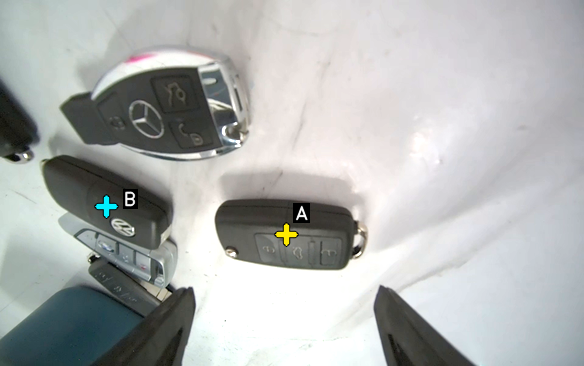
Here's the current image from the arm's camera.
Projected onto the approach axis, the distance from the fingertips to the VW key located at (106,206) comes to 2.0 cm.
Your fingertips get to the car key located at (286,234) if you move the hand 0.0 cm to the left, 3.1 cm up and 0.6 cm forward.
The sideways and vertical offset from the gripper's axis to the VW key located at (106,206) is 8.7 cm to the left and 3.4 cm up.
